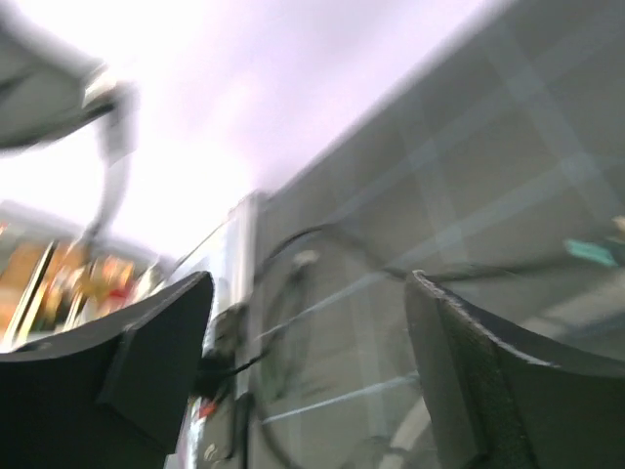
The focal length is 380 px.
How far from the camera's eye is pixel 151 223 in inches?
29.19

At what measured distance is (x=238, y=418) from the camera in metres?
0.460

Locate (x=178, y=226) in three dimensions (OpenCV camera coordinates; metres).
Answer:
(-0.268, -0.016, 0.754)

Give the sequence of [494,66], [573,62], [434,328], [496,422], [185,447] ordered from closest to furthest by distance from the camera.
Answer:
[496,422] → [434,328] → [573,62] → [494,66] → [185,447]

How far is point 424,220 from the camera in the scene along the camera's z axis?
36.4cm

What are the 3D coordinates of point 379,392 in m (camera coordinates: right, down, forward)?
(0.057, 0.137, 0.330)

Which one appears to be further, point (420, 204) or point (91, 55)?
point (91, 55)

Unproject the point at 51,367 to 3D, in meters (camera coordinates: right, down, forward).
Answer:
(-0.039, 0.020, 0.056)

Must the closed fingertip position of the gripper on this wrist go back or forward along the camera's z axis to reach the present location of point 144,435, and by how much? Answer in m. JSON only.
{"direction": "back", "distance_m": 0.062}

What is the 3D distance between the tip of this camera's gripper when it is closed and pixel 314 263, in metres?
0.322

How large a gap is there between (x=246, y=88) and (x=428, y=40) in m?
0.239

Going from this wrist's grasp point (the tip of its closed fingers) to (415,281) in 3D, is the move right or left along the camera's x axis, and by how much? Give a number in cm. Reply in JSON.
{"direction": "right", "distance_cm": 3.8}

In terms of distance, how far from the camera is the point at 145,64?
0.486 metres

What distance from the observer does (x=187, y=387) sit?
0.118 m

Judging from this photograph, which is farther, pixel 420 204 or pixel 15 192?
pixel 15 192

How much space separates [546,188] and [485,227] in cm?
5.2

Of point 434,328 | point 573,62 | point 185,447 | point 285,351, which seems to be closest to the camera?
point 434,328

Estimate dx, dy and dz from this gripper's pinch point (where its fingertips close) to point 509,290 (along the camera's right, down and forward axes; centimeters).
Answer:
(14.6, 2.3, 12.9)

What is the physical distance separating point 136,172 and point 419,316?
0.621m

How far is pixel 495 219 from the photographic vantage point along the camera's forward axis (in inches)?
12.11

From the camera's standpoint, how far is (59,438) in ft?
0.205

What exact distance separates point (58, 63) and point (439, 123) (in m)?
0.336

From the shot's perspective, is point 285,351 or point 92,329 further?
point 285,351

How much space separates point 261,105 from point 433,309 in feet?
1.588

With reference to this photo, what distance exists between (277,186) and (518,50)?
390 mm

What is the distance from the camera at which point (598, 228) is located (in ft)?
0.817

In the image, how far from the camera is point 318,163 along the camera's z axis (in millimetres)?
551
